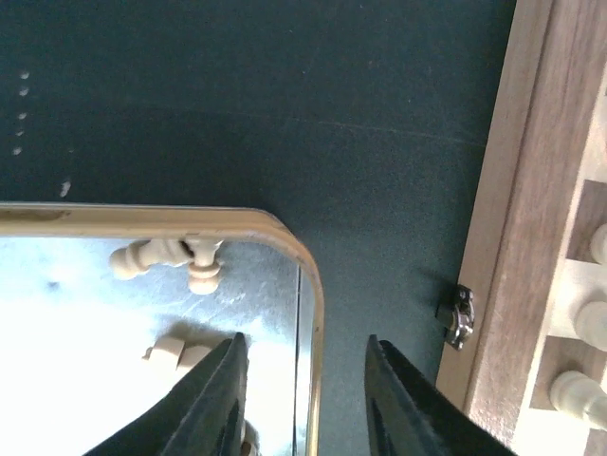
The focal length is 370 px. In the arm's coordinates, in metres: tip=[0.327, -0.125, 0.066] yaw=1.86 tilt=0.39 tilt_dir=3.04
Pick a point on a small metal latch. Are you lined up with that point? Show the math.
Small metal latch: at (458, 315)
Where the gripper would land: (304, 350)
Gap right in the image ~ 0.067 m
Gap up in the image ~ -0.005 m (measured in the arm's xy plane; from this camera angle, the point appears above the landing spot)
Image right, in the arm's axes = (cos(yaw), sin(yaw)) = (cos(1.86), sin(1.86)) = (-0.285, 0.958)
Image up, in the arm's axes = (-sin(yaw), cos(yaw)) = (-0.958, -0.285)
Move = gap right * image right + gap up * image up = 0.067 * (-0.285, 0.958) + (-0.005) * (-0.958, -0.285) = (-0.014, 0.066) m
Target = tip + move = (0.327, -0.125) + (-0.014, 0.066) = (0.313, -0.059) m
Distance to move = sqrt((-0.014)**2 + 0.066**2) = 0.067 m
Lined up (within 0.02 m)? 0.067 >= 0.02, so no
